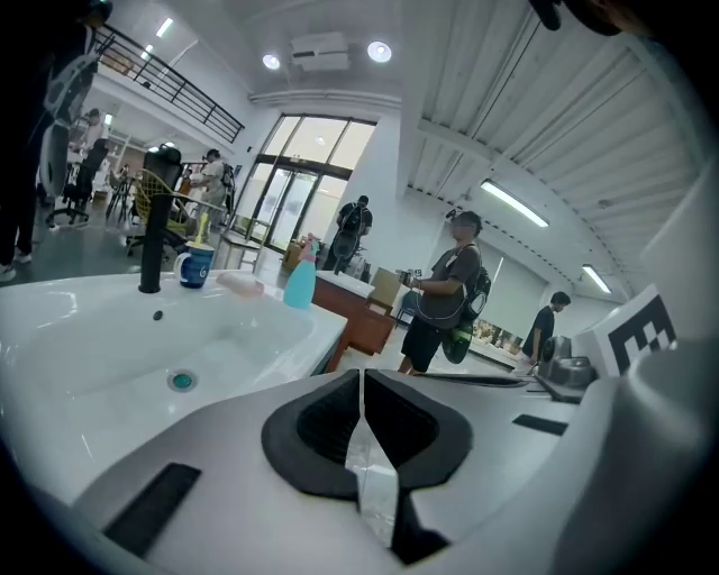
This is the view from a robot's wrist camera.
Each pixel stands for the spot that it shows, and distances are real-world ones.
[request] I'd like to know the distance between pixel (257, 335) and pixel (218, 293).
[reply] 16 cm
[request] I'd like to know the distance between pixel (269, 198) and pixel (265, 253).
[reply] 180 cm
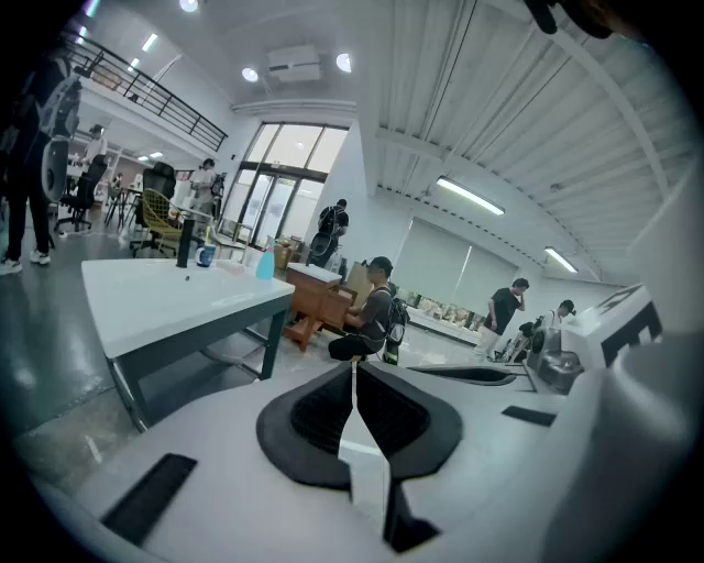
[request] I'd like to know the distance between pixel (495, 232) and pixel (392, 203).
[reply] 276 cm
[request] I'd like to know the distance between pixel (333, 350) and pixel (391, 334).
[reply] 55 cm
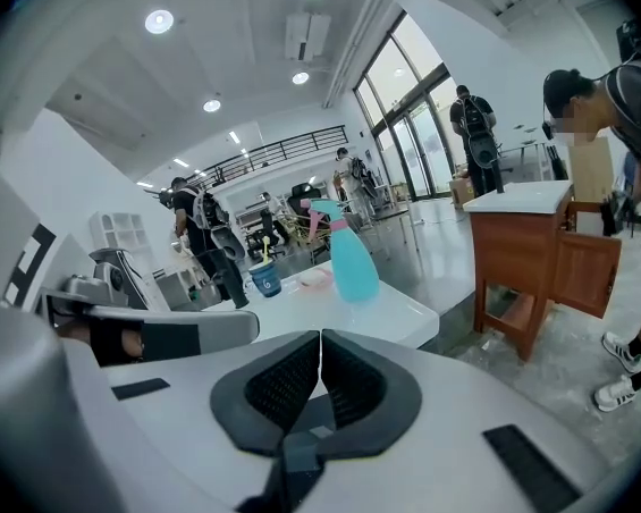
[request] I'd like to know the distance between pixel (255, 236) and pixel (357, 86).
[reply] 554 cm
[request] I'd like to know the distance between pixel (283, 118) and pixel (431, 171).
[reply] 493 cm
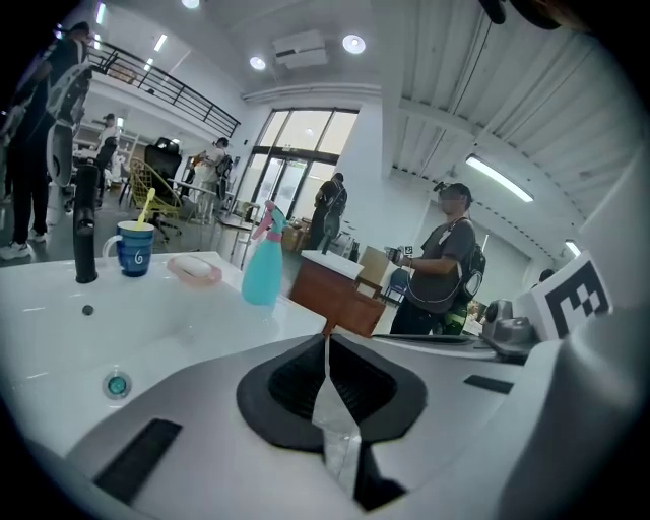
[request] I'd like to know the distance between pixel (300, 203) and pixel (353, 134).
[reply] 223 cm
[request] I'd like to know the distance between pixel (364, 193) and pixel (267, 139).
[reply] 383 cm
